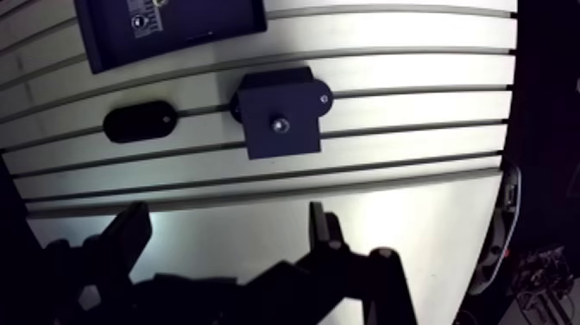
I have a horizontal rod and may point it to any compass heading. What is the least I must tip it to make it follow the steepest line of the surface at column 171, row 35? 1 deg
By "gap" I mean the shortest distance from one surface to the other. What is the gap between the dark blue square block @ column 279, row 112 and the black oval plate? 6.6 centimetres
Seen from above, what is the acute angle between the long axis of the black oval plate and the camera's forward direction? 86 deg
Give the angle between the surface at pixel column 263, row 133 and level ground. 3 deg
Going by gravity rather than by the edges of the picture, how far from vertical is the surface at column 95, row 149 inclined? 90 deg
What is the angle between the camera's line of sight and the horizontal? 64 deg
